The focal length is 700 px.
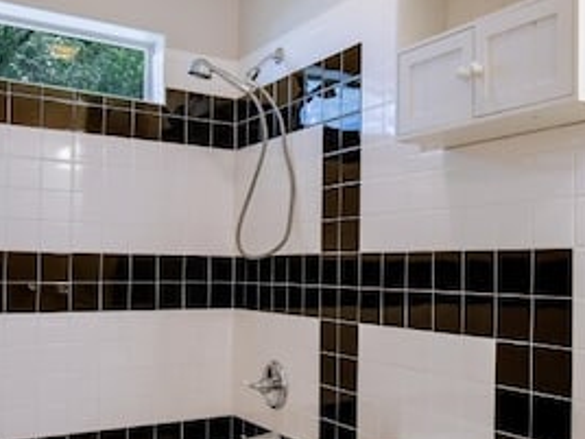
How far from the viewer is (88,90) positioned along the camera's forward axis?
2707 millimetres

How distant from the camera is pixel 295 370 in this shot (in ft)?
8.08

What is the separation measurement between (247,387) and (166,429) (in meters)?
0.35

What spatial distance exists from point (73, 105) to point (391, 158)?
125cm

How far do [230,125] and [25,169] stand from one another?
845mm

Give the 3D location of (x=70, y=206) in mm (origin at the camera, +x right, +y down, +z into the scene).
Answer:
(-803, -42, 2590)

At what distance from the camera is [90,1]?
2716mm

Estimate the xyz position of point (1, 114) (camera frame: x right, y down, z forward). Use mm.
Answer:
(-1011, -359, 2509)

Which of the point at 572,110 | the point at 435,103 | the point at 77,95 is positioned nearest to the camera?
the point at 572,110

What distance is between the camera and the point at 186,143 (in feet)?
9.38

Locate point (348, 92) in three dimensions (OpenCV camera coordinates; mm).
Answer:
(185, -408, 2288)

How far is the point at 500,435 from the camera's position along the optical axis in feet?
5.54

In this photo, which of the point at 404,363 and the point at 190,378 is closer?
the point at 404,363

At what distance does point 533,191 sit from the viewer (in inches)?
65.0

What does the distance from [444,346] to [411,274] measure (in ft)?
0.77

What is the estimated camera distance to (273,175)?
268 centimetres

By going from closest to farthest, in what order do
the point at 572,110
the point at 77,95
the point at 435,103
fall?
the point at 572,110
the point at 435,103
the point at 77,95

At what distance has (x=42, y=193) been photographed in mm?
2546

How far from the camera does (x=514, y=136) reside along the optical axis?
1.71 m

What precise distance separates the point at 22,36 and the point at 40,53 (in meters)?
0.08

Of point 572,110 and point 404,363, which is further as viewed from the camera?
point 404,363

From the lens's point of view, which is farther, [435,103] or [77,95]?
[77,95]

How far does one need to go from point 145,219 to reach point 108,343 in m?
0.49
